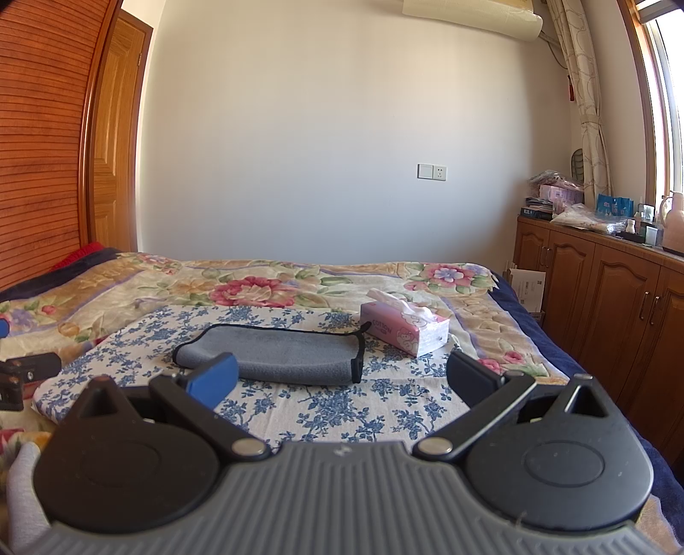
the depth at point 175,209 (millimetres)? 1791 mm
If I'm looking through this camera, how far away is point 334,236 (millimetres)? 1798 mm
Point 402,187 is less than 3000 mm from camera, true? Yes
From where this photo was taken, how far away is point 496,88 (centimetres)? 148.9 cm
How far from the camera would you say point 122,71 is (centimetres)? 130.0 cm
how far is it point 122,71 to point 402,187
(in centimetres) 194.7 cm
